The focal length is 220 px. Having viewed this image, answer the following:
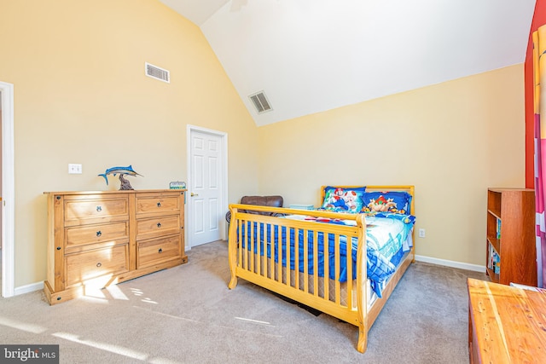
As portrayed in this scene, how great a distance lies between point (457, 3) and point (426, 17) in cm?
25

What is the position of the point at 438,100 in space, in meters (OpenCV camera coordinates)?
(2.07, -1.02, 2.73)

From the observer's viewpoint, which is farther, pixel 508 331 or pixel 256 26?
pixel 256 26

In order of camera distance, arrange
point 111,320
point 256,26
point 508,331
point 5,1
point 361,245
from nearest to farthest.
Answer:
point 508,331 → point 361,245 → point 111,320 → point 5,1 → point 256,26

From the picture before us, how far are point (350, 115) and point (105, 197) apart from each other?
3389mm

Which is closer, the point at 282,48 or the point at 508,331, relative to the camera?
the point at 508,331

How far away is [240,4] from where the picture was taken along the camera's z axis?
10.0 feet

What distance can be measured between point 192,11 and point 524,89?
428 cm

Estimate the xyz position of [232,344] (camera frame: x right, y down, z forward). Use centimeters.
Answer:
(-27, 107, 144)

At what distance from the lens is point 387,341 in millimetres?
1469

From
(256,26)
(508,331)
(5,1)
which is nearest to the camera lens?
(508,331)

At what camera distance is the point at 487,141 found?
96.6 inches

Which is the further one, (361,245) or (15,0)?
(15,0)

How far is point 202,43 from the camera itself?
368cm

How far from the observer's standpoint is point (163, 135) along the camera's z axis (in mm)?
3180

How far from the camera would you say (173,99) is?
329cm

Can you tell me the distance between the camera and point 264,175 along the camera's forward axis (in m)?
4.64

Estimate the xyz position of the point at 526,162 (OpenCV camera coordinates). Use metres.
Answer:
(2.61, -0.20, 2.25)

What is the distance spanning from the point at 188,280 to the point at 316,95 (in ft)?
10.7

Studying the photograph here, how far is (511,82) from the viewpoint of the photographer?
7.70 feet

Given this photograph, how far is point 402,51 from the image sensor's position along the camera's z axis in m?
2.65

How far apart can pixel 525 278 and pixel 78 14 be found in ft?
16.3

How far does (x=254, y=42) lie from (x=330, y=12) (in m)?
1.23
